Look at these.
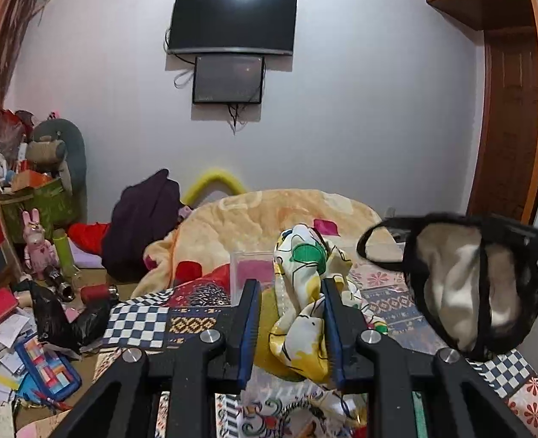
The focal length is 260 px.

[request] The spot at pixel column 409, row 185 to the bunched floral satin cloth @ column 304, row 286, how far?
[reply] ~2.04 m
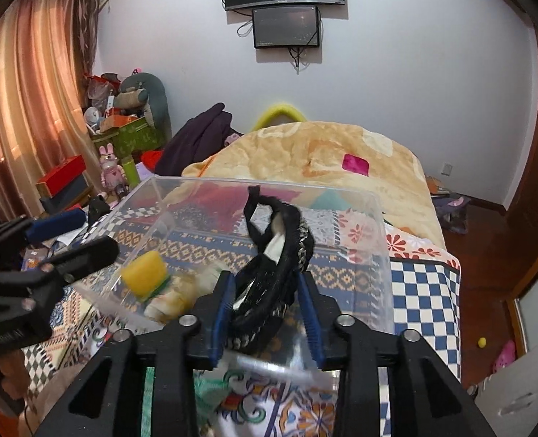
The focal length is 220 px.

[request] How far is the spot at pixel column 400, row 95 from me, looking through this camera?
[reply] ~1.10 m
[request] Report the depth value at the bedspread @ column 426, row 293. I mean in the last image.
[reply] ~0.18 m
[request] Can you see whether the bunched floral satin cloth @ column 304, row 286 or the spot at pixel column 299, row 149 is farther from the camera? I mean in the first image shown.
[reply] the spot at pixel column 299, row 149
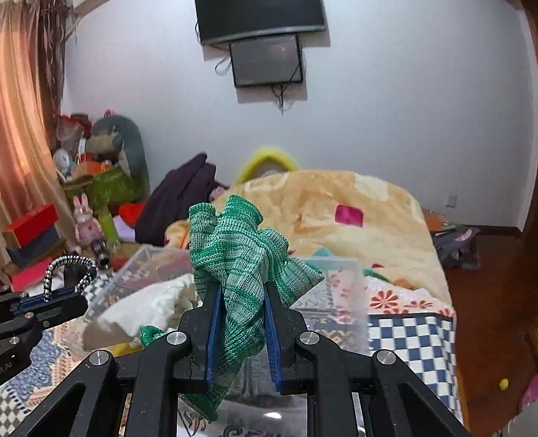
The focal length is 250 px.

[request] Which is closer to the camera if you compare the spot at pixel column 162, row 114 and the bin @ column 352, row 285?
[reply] the bin @ column 352, row 285
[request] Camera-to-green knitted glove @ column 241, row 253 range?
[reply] ~0.12 m
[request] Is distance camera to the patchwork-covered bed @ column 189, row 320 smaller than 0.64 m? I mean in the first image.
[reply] yes
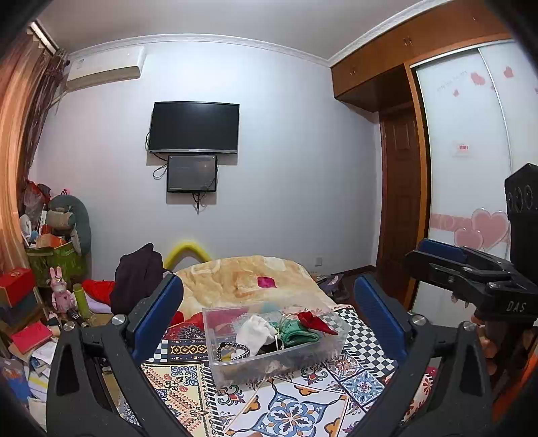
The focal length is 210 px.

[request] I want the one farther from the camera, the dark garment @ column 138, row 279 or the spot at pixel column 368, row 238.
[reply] the spot at pixel column 368, row 238
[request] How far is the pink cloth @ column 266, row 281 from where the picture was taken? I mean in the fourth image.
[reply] ~0.93 m
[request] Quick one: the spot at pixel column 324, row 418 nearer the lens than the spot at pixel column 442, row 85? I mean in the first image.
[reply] yes
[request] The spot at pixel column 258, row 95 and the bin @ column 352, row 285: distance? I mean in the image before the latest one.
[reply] ~1.41 m
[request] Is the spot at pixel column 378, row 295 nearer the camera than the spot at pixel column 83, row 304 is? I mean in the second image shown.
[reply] yes
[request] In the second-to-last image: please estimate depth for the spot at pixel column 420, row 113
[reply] ~1.25 m
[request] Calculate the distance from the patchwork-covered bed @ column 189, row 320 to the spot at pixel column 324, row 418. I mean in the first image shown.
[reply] ~0.20 m
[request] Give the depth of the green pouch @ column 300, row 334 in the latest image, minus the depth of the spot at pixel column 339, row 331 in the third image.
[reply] 0.05 m
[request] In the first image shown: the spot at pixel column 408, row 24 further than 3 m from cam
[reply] no
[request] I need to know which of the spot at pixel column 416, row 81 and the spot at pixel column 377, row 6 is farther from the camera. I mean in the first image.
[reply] the spot at pixel column 416, row 81
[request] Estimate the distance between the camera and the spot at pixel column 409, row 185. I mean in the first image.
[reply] ~1.82 m
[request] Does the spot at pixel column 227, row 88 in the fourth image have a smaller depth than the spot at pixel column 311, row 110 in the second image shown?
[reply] no
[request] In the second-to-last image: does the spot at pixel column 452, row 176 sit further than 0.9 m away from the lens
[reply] yes
